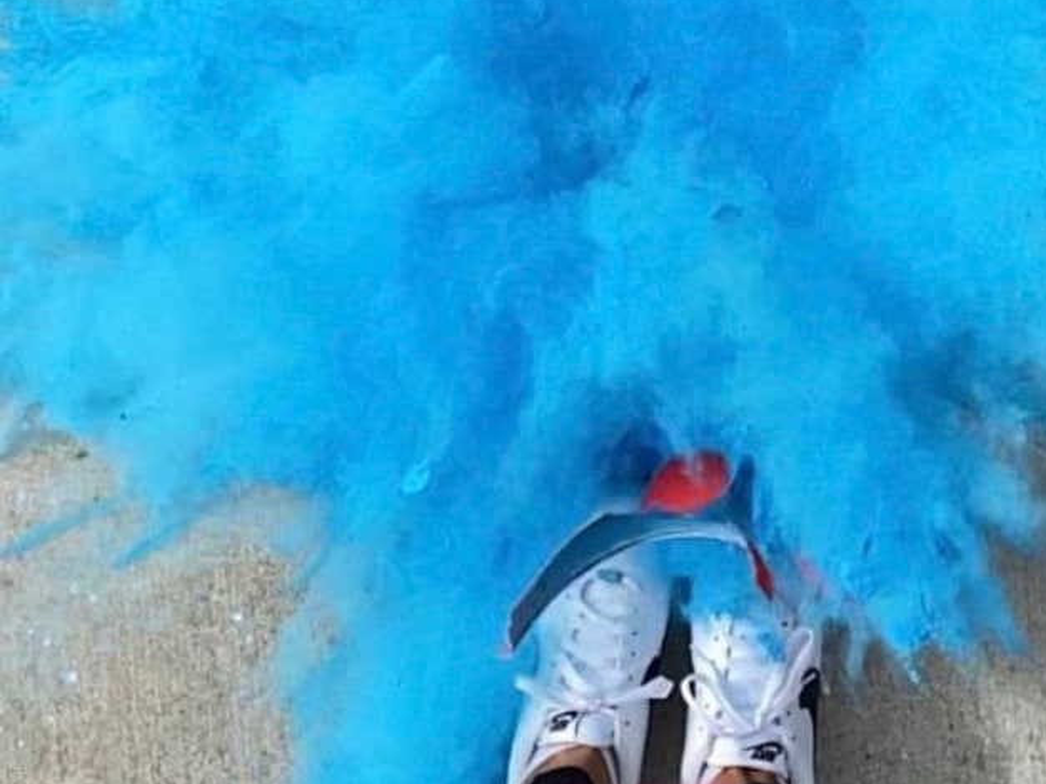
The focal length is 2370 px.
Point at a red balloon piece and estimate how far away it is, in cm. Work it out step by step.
Location: (688, 482)
Edges: (643, 502), (726, 466)
Size in pixels = √((726 - 643)² + (502 - 466)²) = 90 px
True size ≈ 7.0 cm
Distance = focal length × true size / size in pixels = 2370 × 7.0 / 90 = 184.3 cm
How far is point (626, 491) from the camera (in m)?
1.863
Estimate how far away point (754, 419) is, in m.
1.810
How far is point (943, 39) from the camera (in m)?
1.837
